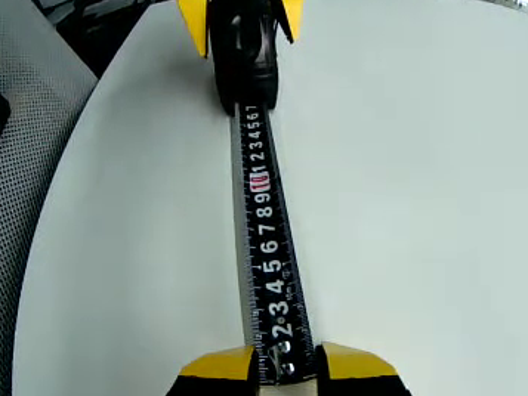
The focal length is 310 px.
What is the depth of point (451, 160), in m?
0.192
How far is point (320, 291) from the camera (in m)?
0.143
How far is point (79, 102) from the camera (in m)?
0.267
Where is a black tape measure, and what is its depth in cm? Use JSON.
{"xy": [283, 339], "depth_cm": 11.6}
